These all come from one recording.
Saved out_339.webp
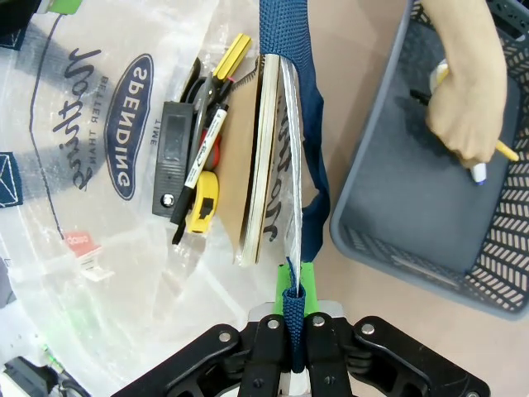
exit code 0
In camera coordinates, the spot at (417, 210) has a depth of 32.2 cm.
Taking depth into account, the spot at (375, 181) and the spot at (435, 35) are 21.8 cm apart.
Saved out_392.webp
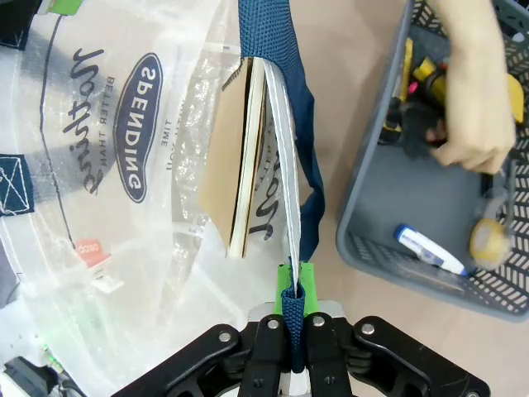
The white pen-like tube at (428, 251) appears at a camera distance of 29.8 cm.
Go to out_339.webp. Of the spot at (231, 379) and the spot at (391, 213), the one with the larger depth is the spot at (391, 213).
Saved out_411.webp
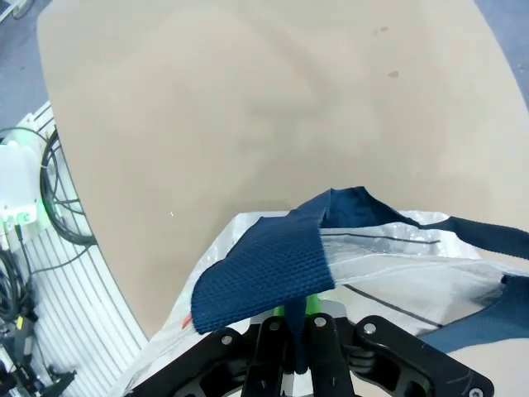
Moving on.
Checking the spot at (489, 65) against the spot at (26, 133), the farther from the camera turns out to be the spot at (26, 133).
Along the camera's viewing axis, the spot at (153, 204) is 33.0 cm out.
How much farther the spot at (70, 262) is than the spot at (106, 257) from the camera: 15.5 cm.
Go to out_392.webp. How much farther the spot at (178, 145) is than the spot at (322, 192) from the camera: 5.2 cm.
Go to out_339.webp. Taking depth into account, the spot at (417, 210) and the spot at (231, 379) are 30.2 cm apart.
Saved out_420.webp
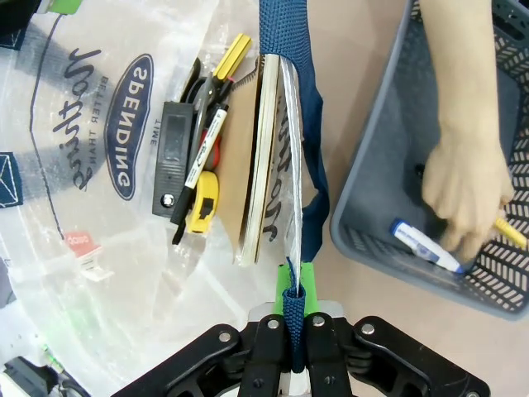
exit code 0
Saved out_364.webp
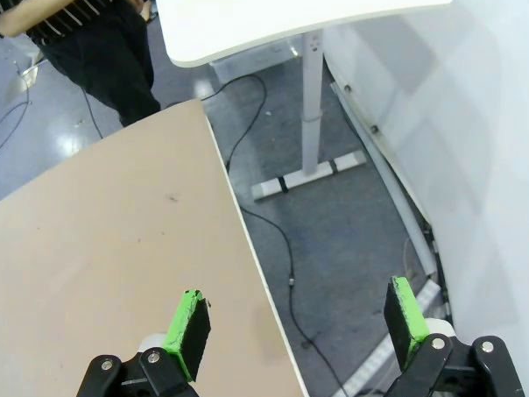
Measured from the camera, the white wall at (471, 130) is 73.4 cm away.
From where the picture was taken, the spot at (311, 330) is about 111.5 cm away.
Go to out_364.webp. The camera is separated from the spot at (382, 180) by 129.4 cm.
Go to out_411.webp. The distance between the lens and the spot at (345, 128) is 30.9 cm.
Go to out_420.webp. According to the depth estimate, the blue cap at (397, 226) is 31.1 cm from the camera.
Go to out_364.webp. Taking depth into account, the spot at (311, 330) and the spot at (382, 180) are 68.4 cm apart.
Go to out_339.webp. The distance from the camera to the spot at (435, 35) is 30.2 cm.
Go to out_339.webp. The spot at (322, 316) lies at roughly 10.2 cm from the camera.
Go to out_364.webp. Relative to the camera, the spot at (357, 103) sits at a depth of 139.3 cm.
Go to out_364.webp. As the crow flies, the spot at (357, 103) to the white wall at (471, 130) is 72.1 cm.
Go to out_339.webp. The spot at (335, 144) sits 33.0 cm from the camera.
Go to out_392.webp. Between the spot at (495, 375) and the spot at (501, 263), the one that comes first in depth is the spot at (501, 263).
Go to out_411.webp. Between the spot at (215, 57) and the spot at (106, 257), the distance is 27.8 cm.
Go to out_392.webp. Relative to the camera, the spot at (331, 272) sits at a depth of 34.0 cm.
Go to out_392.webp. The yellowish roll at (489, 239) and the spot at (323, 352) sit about 31.6 cm from each other.
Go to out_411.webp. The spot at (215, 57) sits 31.0 cm from the camera.
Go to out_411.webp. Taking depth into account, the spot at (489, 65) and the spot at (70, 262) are 77.2 cm apart.
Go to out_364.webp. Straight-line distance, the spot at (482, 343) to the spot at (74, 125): 206.0 cm.
